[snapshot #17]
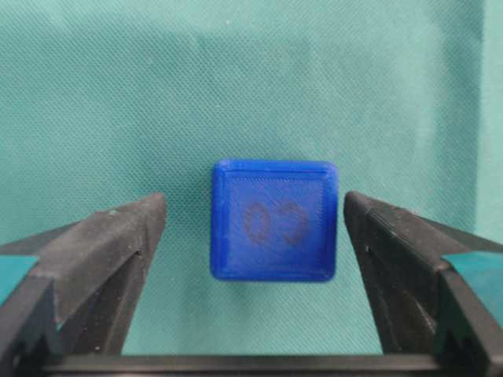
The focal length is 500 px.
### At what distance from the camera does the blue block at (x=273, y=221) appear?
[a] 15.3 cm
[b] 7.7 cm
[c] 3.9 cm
a

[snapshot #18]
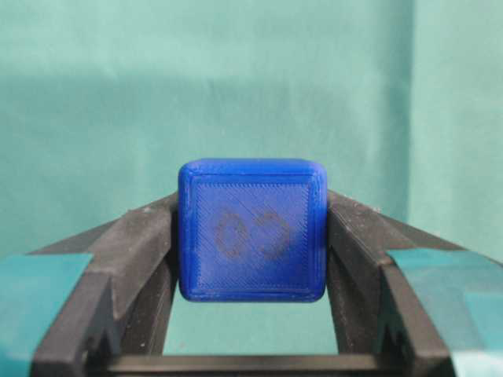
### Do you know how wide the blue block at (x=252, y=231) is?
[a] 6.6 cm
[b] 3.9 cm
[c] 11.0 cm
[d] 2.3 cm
b

